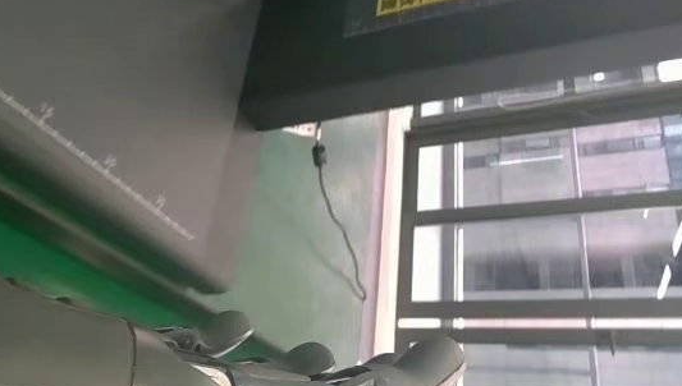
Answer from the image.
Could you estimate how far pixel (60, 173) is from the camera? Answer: 0.299 m
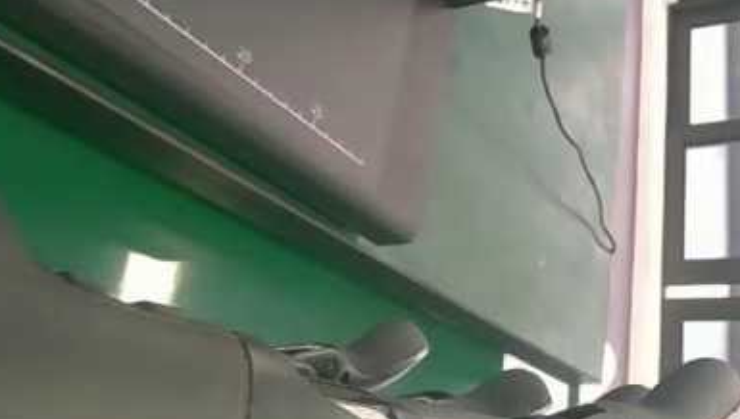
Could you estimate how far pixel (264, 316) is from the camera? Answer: 0.483 m
